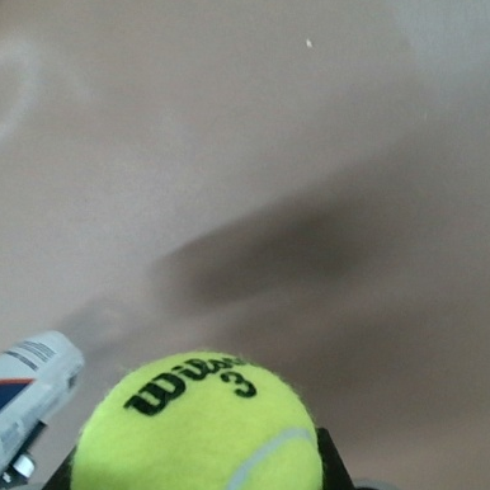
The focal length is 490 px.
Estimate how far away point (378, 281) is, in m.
0.456
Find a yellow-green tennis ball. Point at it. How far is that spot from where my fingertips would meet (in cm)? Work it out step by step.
Where the fingertips would meet: pixel (207, 447), depth: about 16.4 cm
Yellow-green tennis ball: pixel (198, 470), depth: about 11.8 cm
Forward = object depth - fingertip depth = 11.8 - 16.4 = -4.6 cm
Right of the fingertips: about 0.1 cm
Down from the fingertips: about -1.1 cm
Distance = sqrt(forward^2 + right^2 + down^2) = sqrt((-4.6)^2 + 0.1^2 + (-1.1)^2) = 4.7 cm
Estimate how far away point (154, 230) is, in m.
0.525
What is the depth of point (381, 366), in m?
0.489
